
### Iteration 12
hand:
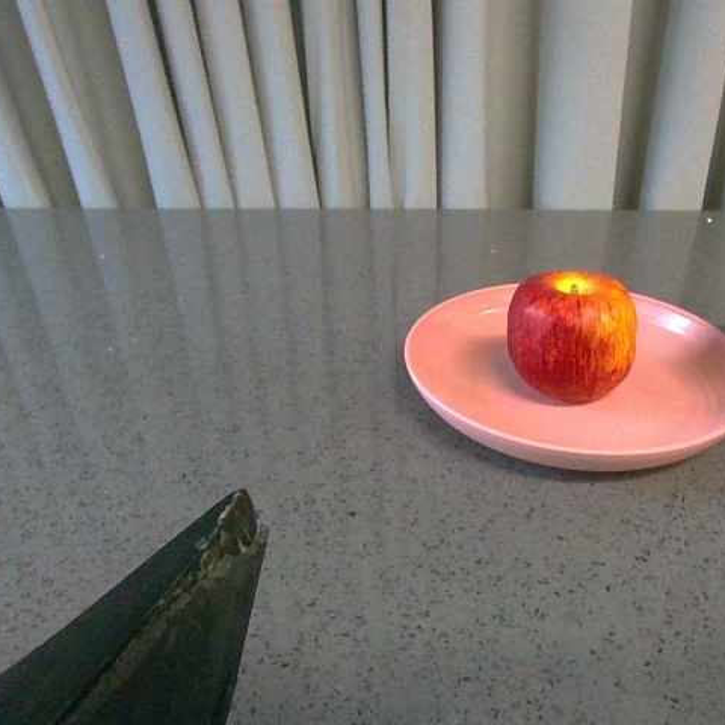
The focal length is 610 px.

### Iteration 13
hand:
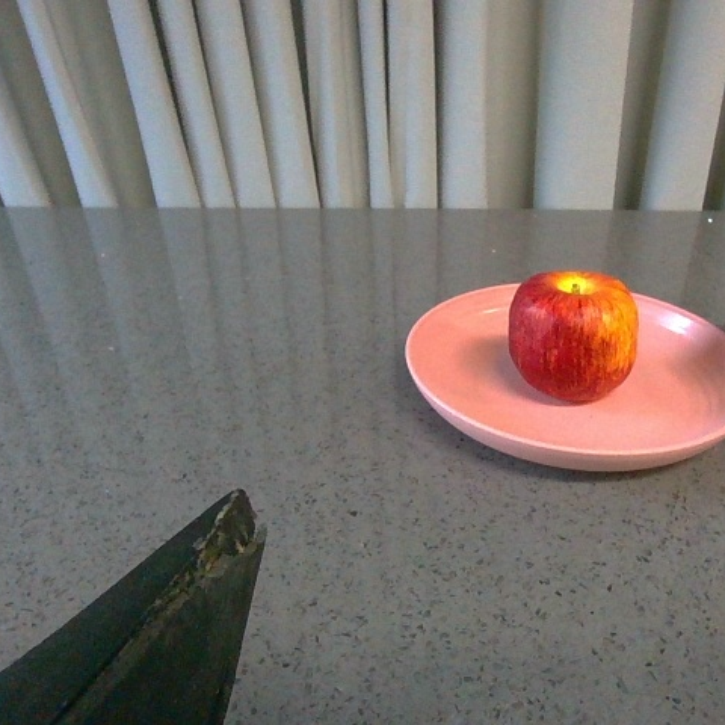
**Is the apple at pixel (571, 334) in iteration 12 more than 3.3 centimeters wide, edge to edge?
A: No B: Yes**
B: Yes

